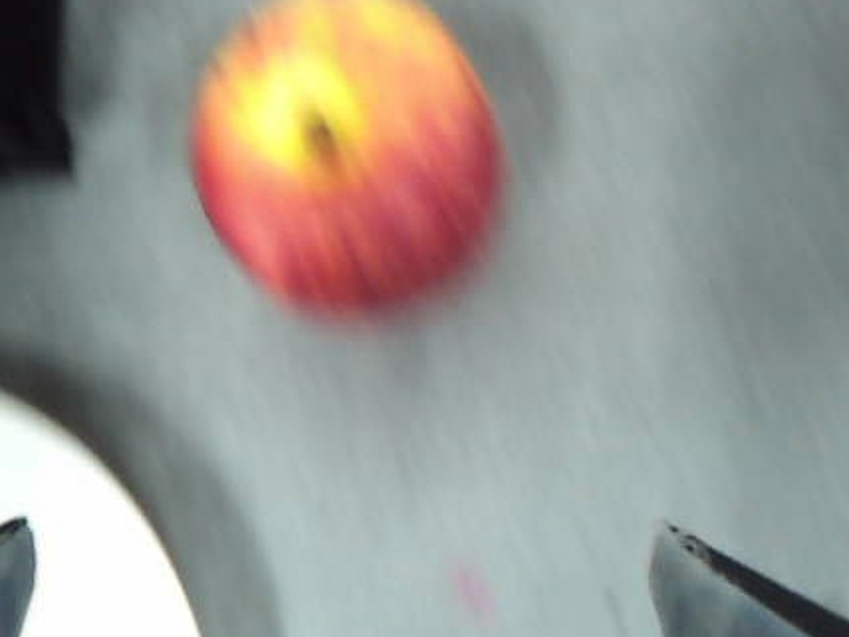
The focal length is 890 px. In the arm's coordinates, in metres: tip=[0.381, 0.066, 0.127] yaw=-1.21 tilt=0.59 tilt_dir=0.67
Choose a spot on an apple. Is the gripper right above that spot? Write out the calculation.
Apple: at (348, 141)
Spot straight below the gripper: (443, 542)
Offset right in the image ≈ -0.012 m
Offset up in the image ≈ 0.086 m
Image right, in the arm's axes = (cos(yaw), sin(yaw)) = (cos(-1.21), sin(-1.21)) = (0.353, -0.936)
Image up, in the arm's axes = (-sin(yaw), cos(yaw)) = (0.936, 0.353)
Move = offset right × image right + offset up × image up = -0.012 × (0.353, -0.936) + 0.086 × (0.936, 0.353) = (0.076, 0.042) m
Goal = tip + move = (0.381, 0.066) + (0.076, 0.042) = (0.457, 0.108) m
Length of the move = √(0.076² + 0.042²) = 0.087 m
Lined up (within 0.02 m)? 0.087 ≥ 0.02, so no
